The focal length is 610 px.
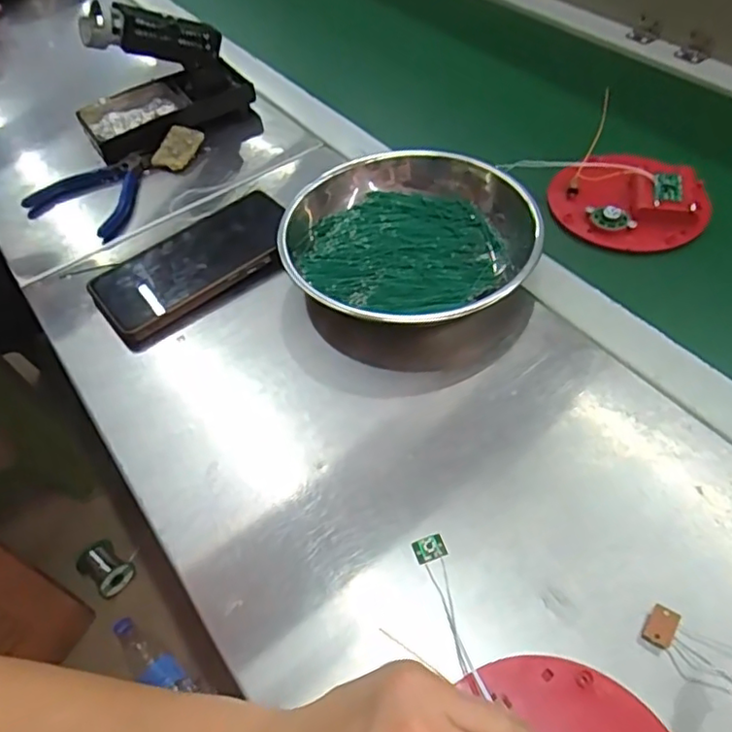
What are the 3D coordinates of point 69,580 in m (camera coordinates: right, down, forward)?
(-0.535, 0.386, 1.103)

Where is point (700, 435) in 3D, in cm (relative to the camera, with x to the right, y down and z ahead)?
(20.3, 4.2, 37.1)

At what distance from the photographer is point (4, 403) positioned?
1.287 m

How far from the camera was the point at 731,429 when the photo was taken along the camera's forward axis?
1.224 feet

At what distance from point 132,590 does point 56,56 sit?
3.088ft

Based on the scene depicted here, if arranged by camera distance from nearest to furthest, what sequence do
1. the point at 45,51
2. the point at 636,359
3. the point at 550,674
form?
the point at 550,674, the point at 636,359, the point at 45,51

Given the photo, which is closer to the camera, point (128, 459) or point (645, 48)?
point (128, 459)

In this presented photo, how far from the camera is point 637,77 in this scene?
98.9 centimetres

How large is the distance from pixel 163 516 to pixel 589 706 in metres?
0.246

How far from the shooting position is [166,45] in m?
0.604

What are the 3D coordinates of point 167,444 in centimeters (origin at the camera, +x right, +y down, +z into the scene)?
(-12.8, 5.0, 39.5)

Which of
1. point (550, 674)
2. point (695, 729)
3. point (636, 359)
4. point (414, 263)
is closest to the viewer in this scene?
point (550, 674)

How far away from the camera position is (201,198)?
0.564 metres

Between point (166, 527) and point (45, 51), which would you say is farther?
point (45, 51)

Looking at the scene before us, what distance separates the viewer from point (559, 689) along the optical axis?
28.4 cm

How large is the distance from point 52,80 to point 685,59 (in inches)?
38.72

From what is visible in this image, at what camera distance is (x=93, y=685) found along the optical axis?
11.59 inches

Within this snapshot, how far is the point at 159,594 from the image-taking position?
1.122 m

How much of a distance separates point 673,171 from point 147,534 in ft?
3.399

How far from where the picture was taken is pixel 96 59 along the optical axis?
42.46 inches

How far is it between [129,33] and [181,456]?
0.414m

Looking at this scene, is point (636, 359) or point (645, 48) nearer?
point (636, 359)

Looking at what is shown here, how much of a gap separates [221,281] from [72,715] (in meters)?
0.292
